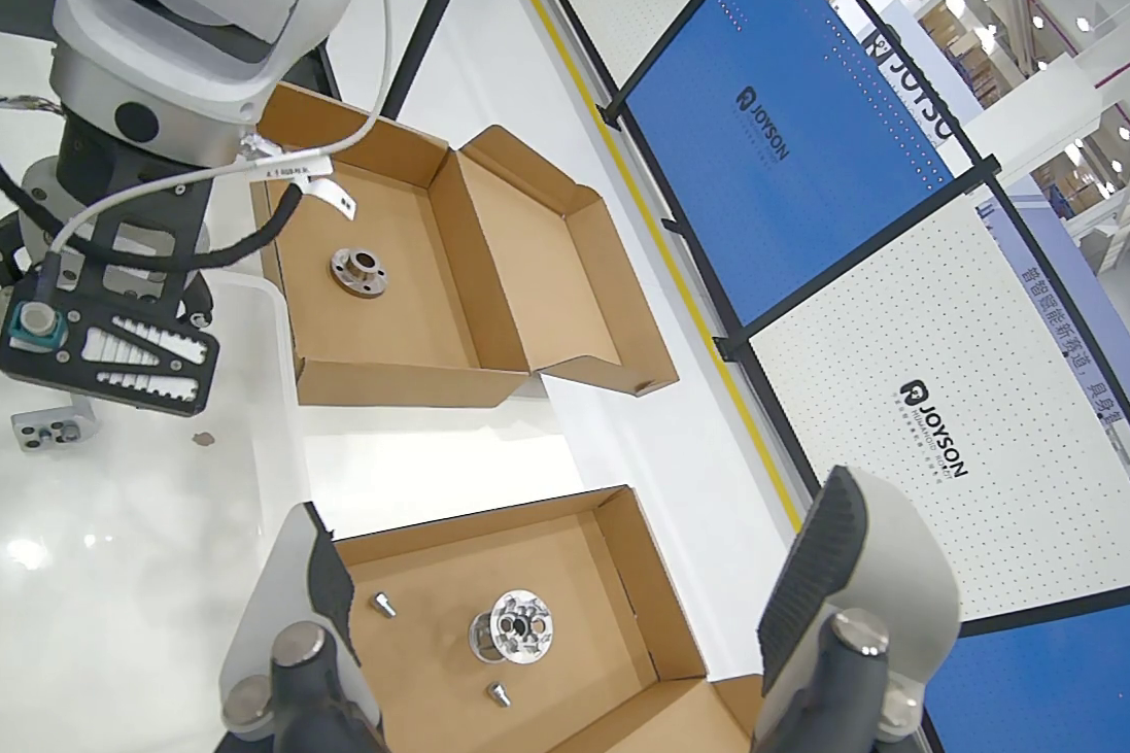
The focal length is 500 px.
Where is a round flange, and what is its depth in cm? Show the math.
Location: (355, 269)
Edge pixels: (332, 273), (385, 273)
Size in pixels = 385 - 332 = 53 px
Physical size ≈ 4.9 cm
Distance = focal length * physical size / size in pixels = 500 * 4.9 / 53 = 46.2 cm
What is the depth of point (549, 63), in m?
2.25
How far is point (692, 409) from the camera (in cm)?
191.0
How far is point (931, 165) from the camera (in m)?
1.70
